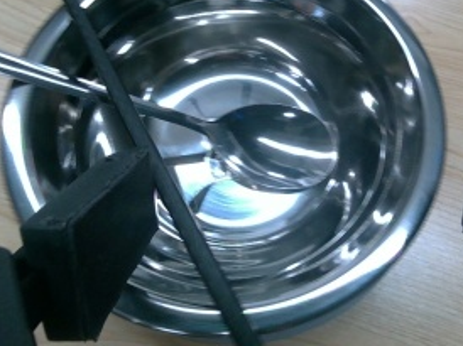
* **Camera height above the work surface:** 15.2 centimeters
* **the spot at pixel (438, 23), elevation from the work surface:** 0.0 centimeters
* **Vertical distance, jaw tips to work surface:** 4.5 centimeters
